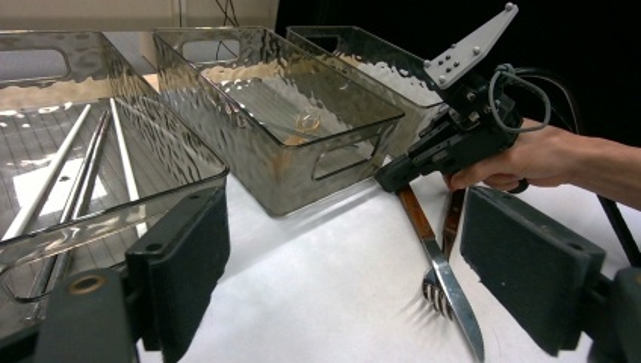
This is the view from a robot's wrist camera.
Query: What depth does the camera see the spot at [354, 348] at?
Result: Somewhere near 21.3 centimetres.
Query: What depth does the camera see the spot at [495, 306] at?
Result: Somewhere near 26.2 centimetres.
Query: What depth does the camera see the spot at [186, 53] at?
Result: Somewhere near 41.1 centimetres.
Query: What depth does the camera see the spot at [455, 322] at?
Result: Somewhere near 24.3 centimetres.
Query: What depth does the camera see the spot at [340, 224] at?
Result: Somewhere near 29.8 centimetres.
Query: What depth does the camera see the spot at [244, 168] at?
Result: Somewhere near 29.5 centimetres.
